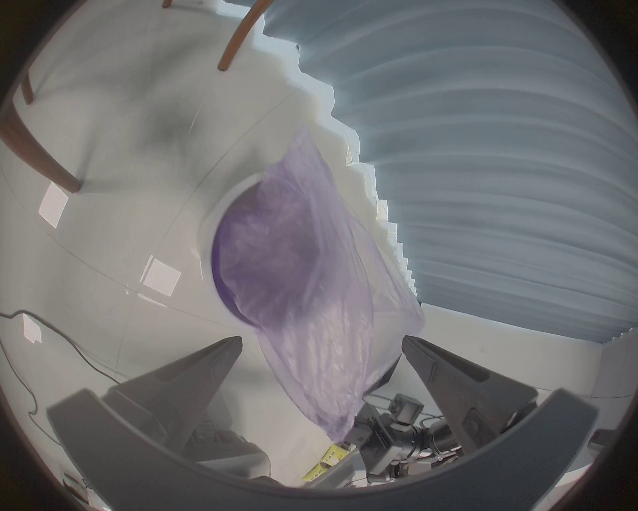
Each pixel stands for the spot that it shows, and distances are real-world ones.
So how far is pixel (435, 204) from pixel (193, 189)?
88.0 cm
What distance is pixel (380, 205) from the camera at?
87.5 cm
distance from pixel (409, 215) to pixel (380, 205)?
16.1 cm
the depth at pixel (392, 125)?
48.5 cm
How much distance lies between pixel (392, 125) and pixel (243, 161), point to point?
51.1 cm
